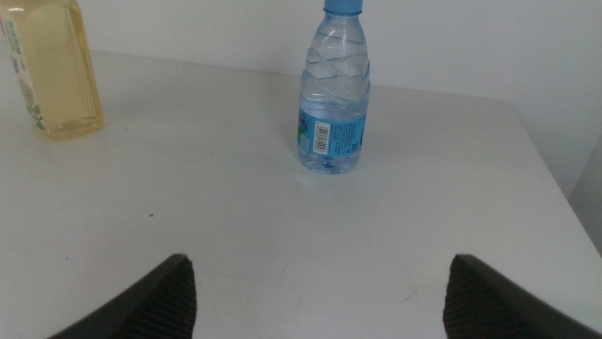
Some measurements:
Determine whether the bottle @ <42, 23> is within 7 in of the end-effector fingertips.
nope
